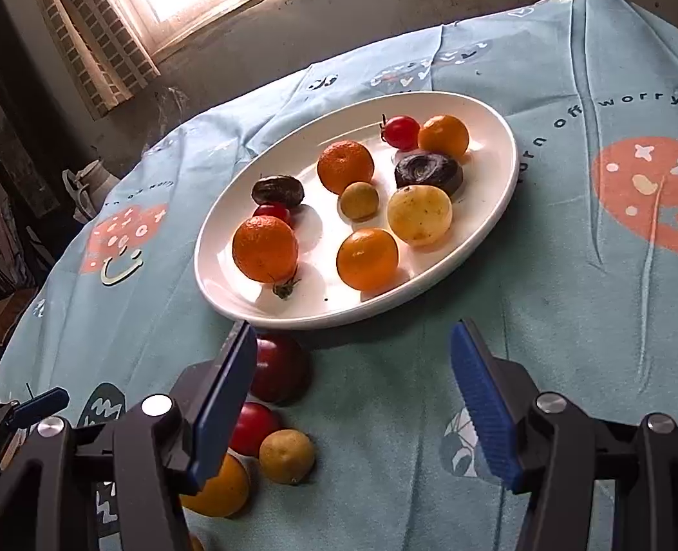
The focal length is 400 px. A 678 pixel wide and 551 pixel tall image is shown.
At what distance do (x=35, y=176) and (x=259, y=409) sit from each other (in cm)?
179.8

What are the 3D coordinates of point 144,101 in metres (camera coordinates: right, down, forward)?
(-0.728, -0.616, 1.231)

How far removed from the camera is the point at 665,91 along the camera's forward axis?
210 mm

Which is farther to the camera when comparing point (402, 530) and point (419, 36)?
point (419, 36)

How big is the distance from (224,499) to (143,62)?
1.282 m

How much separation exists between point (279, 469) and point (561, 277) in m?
0.170

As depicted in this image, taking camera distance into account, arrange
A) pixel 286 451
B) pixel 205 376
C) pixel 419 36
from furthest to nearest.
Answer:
pixel 419 36 > pixel 286 451 > pixel 205 376

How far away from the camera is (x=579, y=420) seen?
6.9 cm

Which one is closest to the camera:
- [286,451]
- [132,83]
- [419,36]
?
[286,451]

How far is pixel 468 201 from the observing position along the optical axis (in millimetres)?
251

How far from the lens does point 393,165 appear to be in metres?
0.317

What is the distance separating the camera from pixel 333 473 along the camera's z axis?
0.177 m

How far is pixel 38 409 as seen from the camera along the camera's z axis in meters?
0.233

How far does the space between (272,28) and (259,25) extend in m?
0.041

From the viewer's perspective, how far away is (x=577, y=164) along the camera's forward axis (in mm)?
220

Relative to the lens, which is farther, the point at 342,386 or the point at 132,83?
the point at 132,83

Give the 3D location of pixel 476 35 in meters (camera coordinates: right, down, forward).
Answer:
(0.176, -0.304, 0.416)

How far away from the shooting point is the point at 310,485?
6.99 inches

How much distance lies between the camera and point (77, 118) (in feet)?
4.386

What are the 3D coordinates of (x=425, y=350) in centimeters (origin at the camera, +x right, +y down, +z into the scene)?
(4.5, 4.0, 20.0)

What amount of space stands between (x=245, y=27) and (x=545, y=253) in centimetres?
114.2

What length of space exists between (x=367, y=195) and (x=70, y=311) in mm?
369

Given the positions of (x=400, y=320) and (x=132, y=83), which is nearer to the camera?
(x=400, y=320)
